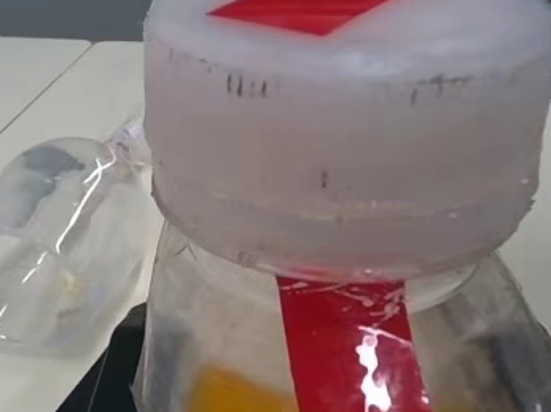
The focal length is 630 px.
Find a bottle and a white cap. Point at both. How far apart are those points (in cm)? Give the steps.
Bottle: pixel (400, 323), depth ≈ 5.8 cm
White cap: pixel (363, 151), depth ≈ 5.3 cm
Gap in the image plane ≈ 1.6 cm
Depth gap = 5.8 - 5.3 = 0.5 cm
Straight-line distance = √(gap in the image plane² + depth gap²) = √(1.6² + 0.5²) = 1.7 cm
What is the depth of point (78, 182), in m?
0.25
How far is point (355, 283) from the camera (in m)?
0.06
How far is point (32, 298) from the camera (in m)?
0.25
